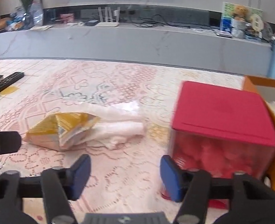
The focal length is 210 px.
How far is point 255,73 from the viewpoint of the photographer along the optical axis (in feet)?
5.357

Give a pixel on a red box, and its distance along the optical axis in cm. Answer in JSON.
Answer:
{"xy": [221, 129], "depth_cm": 19.9}

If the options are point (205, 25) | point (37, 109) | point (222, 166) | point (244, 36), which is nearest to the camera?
point (222, 166)

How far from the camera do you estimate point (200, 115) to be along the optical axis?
21.7 cm

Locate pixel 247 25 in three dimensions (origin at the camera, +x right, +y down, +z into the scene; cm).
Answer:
(96.0, -73.8, 157.1)

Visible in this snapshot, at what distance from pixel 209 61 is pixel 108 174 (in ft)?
5.284

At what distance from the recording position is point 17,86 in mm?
523

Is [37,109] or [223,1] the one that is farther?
[223,1]

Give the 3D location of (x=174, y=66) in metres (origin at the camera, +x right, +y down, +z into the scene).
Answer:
(0.315, -0.385, 1.765)

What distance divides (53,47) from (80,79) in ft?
5.100

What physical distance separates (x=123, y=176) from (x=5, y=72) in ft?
1.848

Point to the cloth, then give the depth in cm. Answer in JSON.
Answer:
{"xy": [121, 122], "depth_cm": 35.3}

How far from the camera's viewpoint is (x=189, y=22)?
5.836 ft

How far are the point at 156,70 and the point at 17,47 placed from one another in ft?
6.365

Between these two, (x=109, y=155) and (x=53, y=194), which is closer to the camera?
(x=53, y=194)

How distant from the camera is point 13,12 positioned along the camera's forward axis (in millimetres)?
1955

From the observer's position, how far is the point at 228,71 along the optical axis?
168.3 centimetres

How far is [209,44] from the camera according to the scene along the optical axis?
1.606 meters

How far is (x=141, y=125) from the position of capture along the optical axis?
1.148 feet

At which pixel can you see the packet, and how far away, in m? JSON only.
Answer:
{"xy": [61, 129], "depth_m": 0.298}
